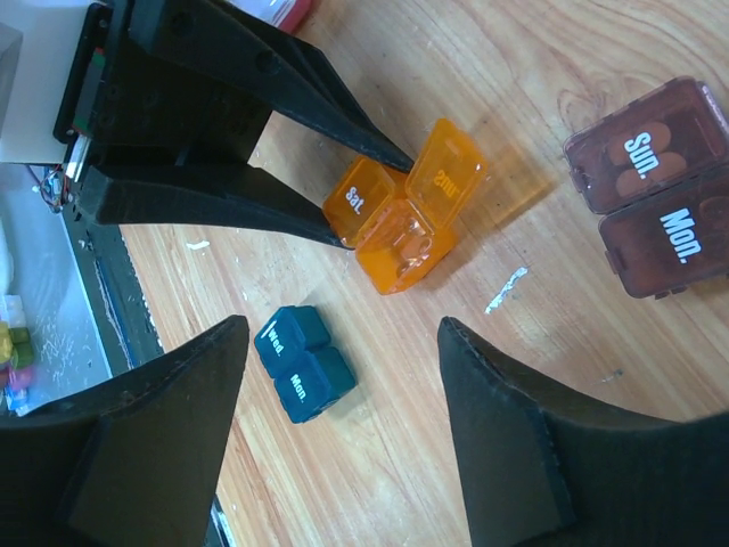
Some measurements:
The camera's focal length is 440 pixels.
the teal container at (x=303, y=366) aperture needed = 41 mm
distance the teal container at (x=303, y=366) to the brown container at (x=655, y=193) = 176 mm
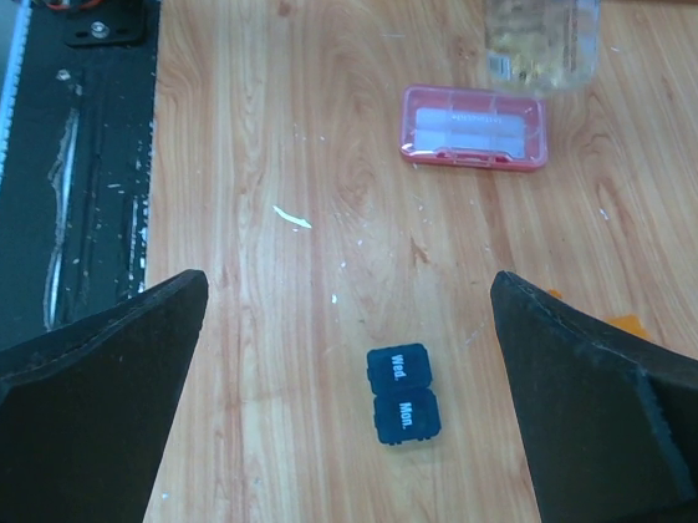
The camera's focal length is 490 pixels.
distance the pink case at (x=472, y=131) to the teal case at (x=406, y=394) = 206 mm
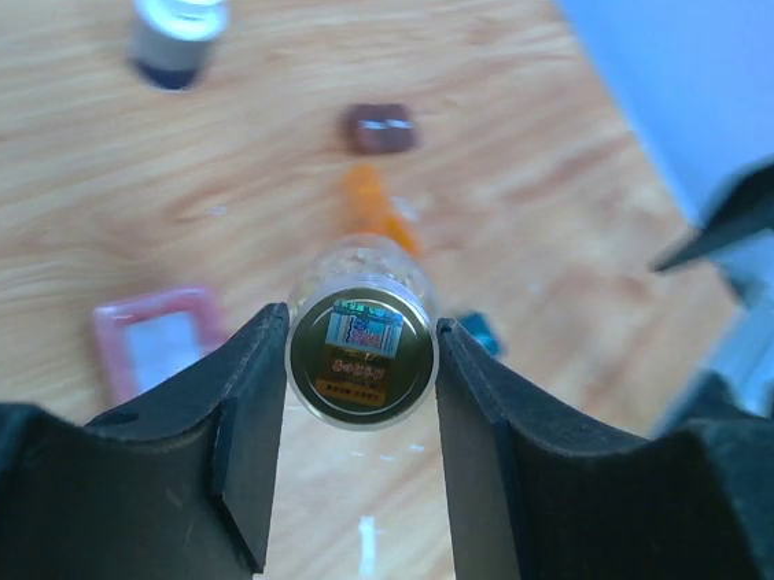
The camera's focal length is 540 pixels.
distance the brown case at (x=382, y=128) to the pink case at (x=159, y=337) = 233 mm
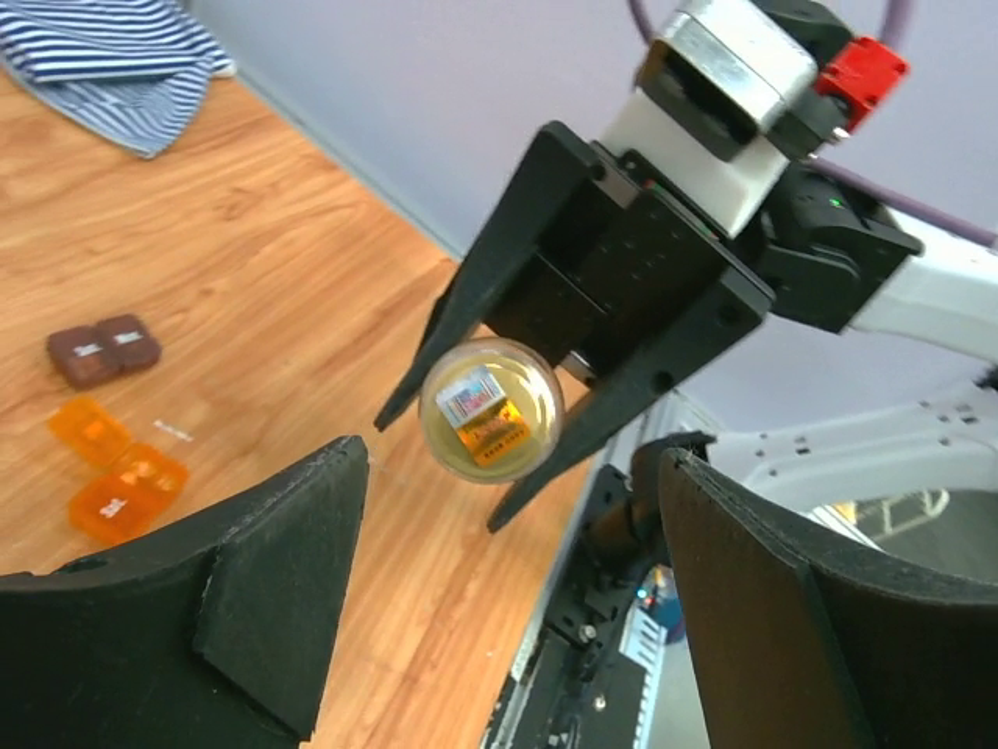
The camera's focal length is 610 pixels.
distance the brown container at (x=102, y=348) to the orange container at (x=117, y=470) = 90 mm
